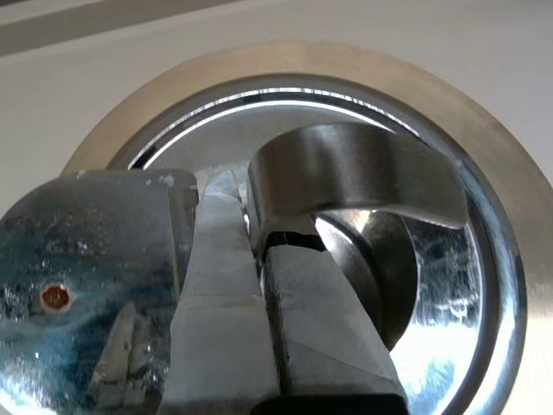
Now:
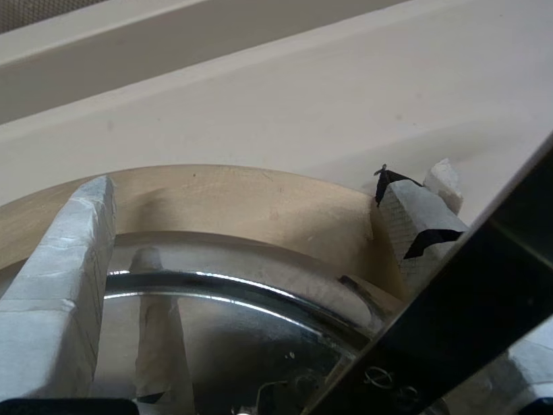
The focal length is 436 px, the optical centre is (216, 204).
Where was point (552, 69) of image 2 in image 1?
[510, 4]
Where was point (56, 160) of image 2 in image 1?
[230, 33]
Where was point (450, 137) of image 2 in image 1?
[450, 37]
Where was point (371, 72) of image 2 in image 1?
out of view
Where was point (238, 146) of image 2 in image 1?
[335, 33]
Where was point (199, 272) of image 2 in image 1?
[333, 75]
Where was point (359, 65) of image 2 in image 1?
out of view
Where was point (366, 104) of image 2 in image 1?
[408, 15]
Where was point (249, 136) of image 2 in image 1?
[342, 28]
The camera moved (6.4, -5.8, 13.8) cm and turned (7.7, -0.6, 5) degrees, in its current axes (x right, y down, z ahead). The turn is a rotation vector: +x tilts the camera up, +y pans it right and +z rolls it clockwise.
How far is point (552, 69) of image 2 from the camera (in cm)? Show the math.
Match in image 1: (510, 4)
Lens distortion: small
With the camera's turn undone = (510, 4) rotated by (-7.7, 0.6, -5) degrees = (485, 47)
Disparity in x = 485 − 552 = -67 px
Pixels from centre = 485 − 216 = 269 px
Depth = (focal length × move right − pixels from centre × move ahead) ÷ disparity = (436 × 6.4 − 269 × 13.8) ÷ (-67) = (2790.4 − 3712.2) ÷ (-67) = -921.8 ÷ (-67) = 13.8 cm
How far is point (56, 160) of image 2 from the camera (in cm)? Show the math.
Match in image 1: (230, 33)
Lens distortion: small
With the camera's turn undone = (230, 33) rotated by (-7.7, 0.6, -5) degrees = (222, 97)
Disparity in x = 222 − 56 = 166 px
Pixels from centre = 222 − 216 = 6 px
Depth = (focal length × move right − pixels from centre × move ahead) ÷ disparity = (436 × 6.4 − 6 × 13.8) ÷ 166 = (2790.4 − 82.8) ÷ 166 = 2707.6 ÷ 166 = 16.3 cm
